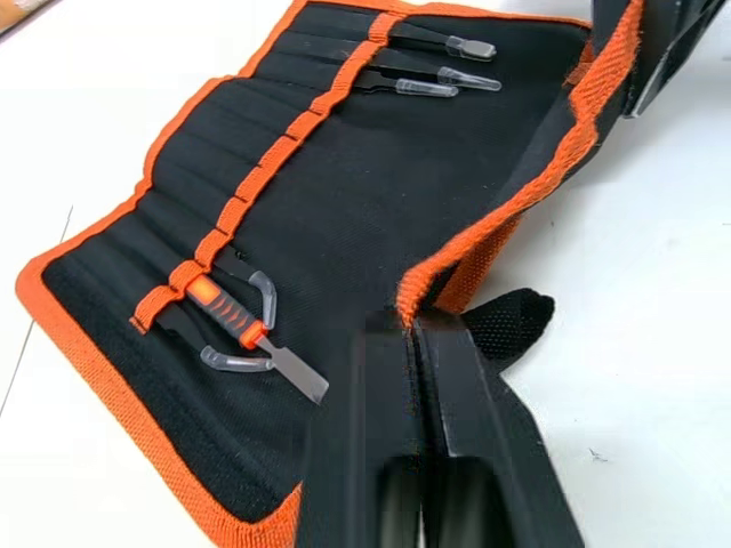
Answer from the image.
Query: Locate the tool roll and estimate the distance from the camera (inches).
Result: (343, 193), 6.7 inches
Query: What's the camera's distance to the spot at pixel (88, 257), in inches? Answer in a sentence.
Result: I'd estimate 7.7 inches.
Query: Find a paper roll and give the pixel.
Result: I can't find the paper roll in this picture.
